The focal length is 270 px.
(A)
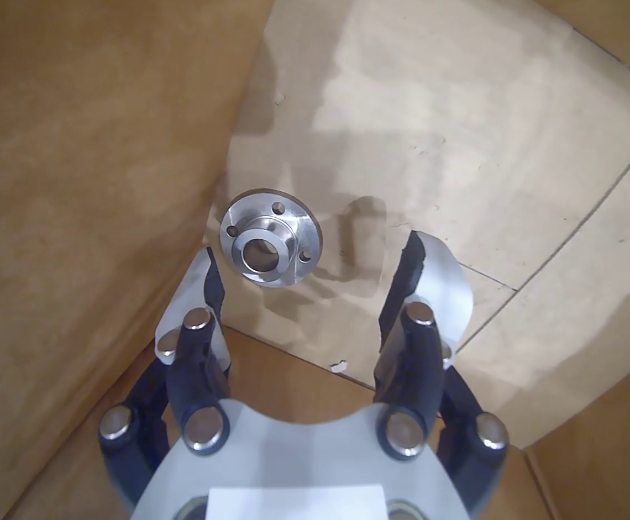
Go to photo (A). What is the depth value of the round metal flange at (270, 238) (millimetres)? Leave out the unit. 134
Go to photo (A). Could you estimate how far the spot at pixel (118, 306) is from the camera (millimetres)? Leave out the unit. 99
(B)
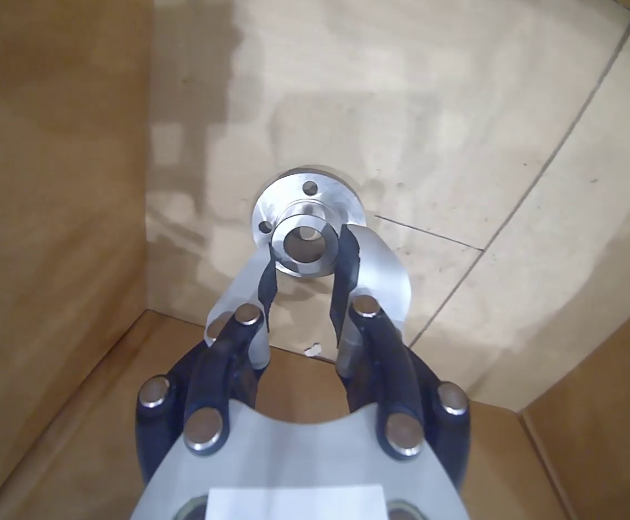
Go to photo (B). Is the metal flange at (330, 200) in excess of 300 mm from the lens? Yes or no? no
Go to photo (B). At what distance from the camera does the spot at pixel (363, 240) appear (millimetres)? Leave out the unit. 113
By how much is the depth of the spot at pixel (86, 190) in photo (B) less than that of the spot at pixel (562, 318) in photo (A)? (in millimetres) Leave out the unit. 58
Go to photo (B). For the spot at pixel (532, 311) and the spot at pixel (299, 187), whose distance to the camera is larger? spot at pixel (532, 311)
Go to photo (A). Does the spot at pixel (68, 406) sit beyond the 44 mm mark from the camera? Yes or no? yes
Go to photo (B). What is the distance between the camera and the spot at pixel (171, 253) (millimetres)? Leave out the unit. 153
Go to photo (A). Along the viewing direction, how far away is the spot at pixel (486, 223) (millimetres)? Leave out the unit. 134
